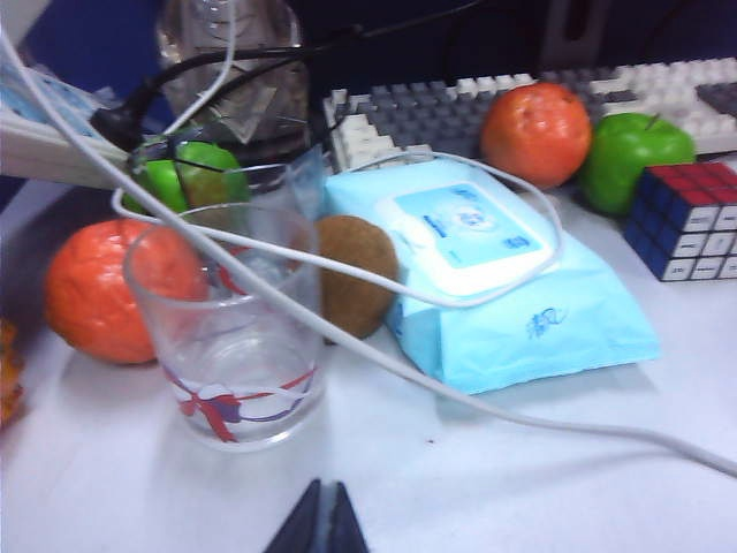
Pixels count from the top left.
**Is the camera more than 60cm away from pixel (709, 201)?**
no

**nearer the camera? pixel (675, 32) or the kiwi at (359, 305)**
the kiwi at (359, 305)

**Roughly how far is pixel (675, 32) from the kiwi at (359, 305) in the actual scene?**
52.1cm

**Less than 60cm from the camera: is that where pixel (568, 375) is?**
yes

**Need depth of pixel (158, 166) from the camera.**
32.0cm

